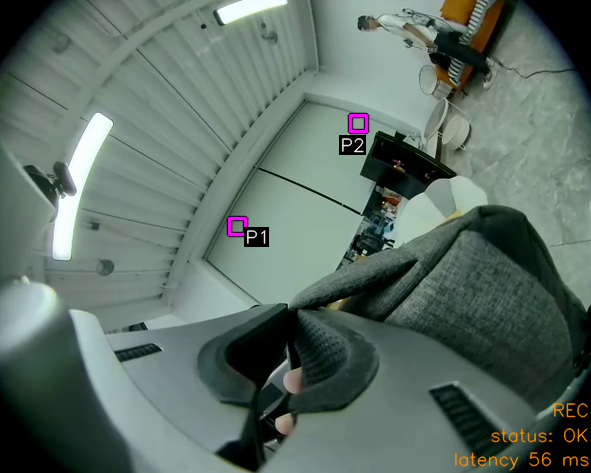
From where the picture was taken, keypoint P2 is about 1.97m away.
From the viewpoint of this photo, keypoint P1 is 2.10m away.
